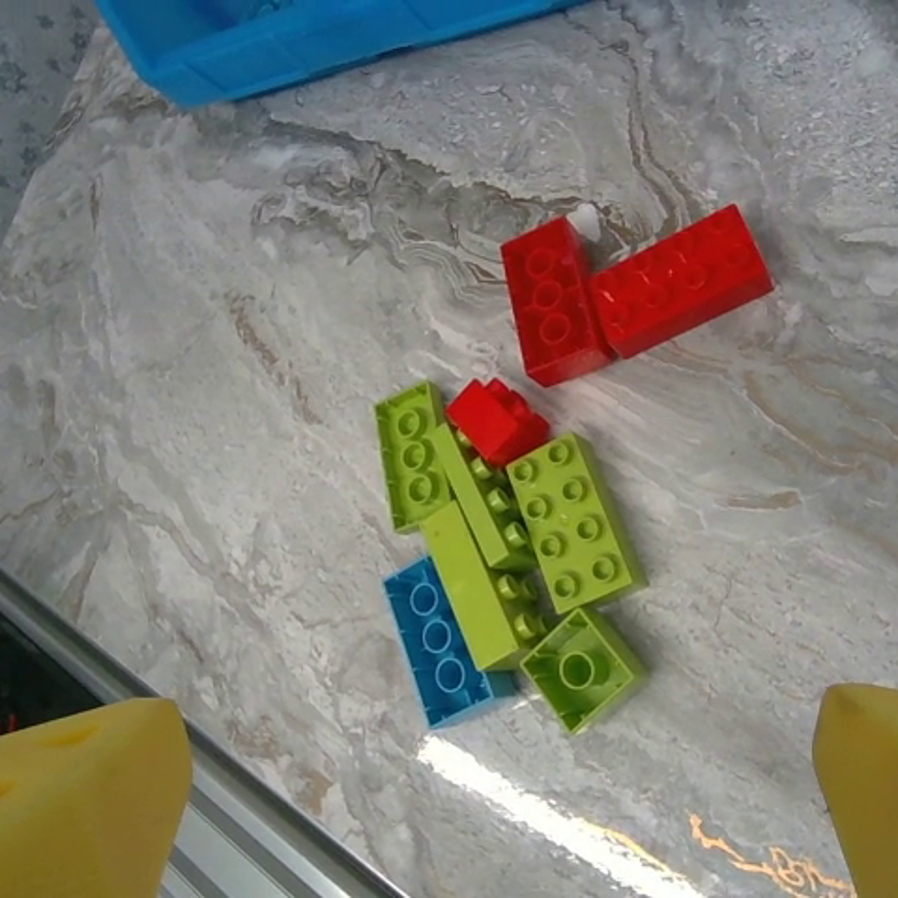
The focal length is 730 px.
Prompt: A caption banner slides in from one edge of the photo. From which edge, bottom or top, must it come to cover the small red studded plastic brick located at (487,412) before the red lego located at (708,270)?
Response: bottom

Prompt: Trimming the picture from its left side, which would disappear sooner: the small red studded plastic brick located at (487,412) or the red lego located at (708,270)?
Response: the small red studded plastic brick

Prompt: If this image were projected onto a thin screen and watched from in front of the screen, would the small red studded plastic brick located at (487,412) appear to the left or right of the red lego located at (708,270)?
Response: left

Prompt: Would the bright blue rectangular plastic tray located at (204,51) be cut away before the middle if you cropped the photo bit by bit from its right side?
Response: no

